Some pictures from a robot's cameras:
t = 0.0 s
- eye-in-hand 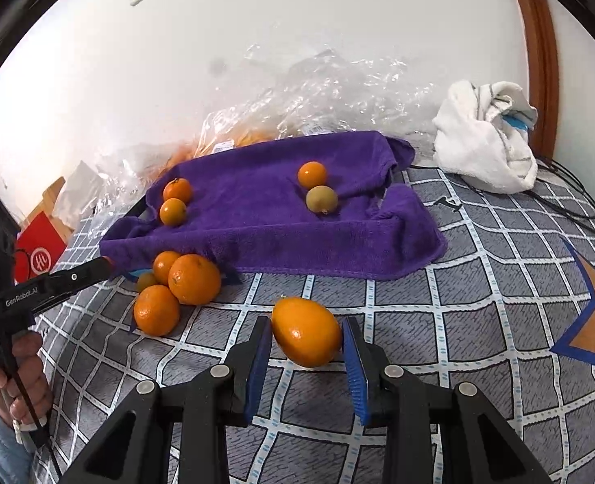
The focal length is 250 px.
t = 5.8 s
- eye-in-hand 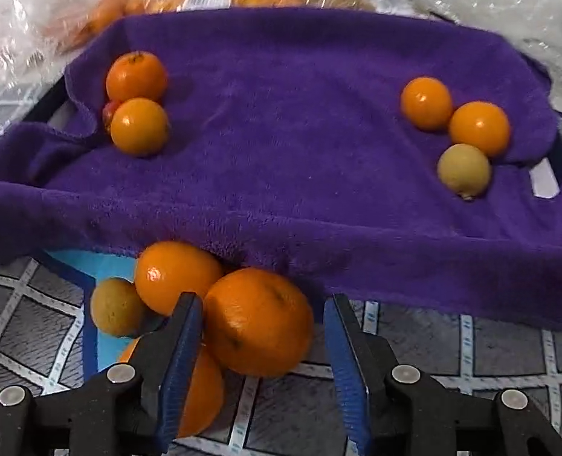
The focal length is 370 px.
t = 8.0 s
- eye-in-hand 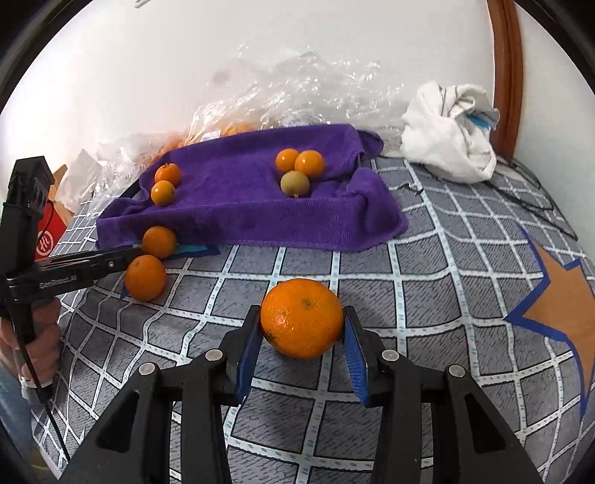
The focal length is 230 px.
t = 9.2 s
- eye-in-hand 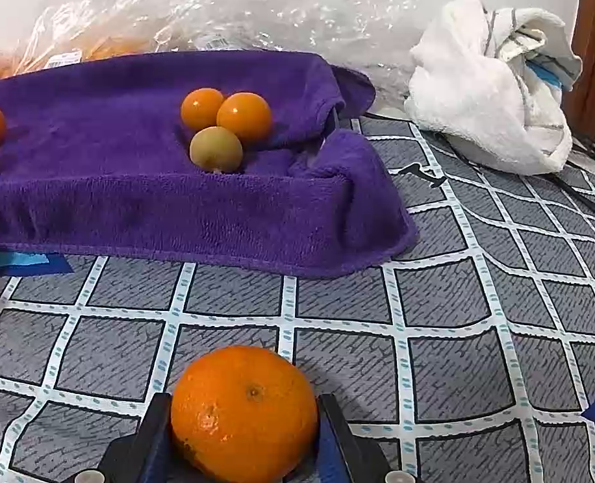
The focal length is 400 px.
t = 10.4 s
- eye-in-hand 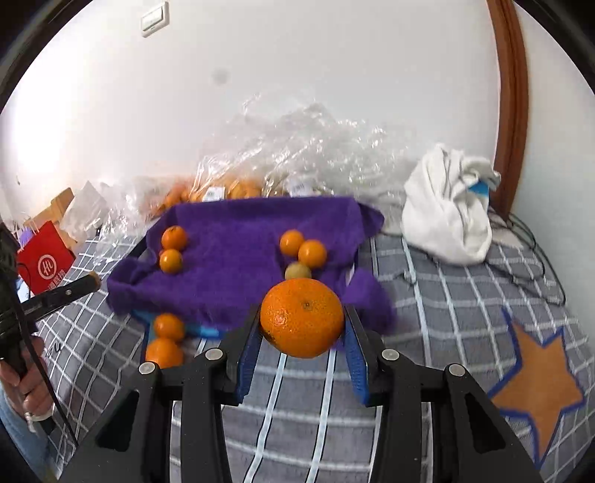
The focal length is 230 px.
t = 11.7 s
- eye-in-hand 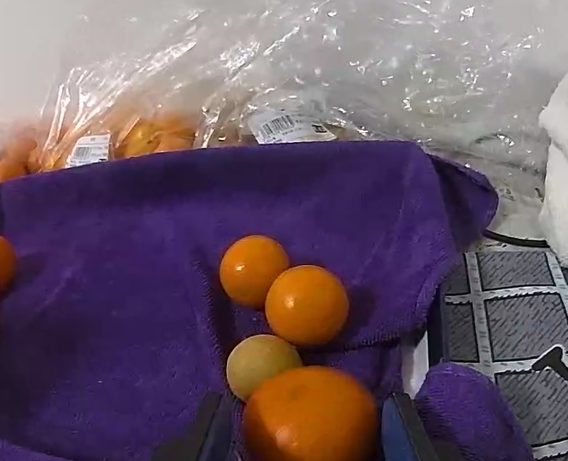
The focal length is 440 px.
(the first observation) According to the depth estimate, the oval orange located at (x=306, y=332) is 106 mm from the camera.
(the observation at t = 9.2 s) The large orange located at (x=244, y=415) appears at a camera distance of 93 mm.
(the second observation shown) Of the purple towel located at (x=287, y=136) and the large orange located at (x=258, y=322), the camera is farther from the purple towel.
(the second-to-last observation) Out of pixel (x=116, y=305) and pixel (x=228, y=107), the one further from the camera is pixel (x=228, y=107).
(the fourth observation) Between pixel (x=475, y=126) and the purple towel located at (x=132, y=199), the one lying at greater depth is pixel (x=475, y=126).
